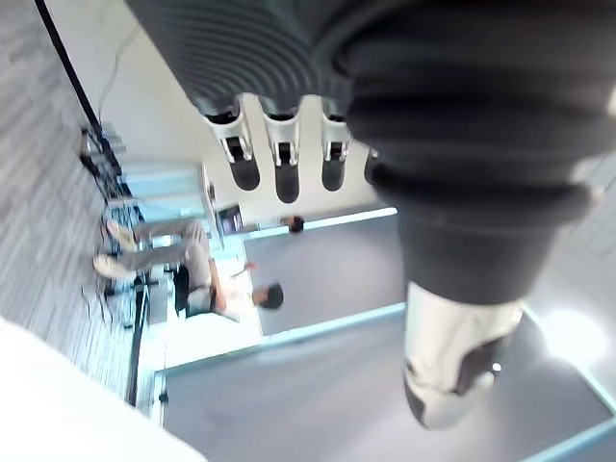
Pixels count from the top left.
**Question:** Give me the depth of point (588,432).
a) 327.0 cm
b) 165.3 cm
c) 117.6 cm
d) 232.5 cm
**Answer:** b

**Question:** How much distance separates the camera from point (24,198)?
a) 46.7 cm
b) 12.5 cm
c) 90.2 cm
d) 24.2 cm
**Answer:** c

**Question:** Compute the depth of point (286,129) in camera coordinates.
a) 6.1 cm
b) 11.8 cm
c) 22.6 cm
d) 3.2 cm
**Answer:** b

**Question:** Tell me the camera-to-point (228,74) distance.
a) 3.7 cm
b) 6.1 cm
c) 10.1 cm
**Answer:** b

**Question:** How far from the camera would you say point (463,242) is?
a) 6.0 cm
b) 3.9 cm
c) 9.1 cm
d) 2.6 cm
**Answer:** a

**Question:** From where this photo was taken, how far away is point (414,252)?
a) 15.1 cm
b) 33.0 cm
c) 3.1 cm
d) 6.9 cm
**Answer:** d

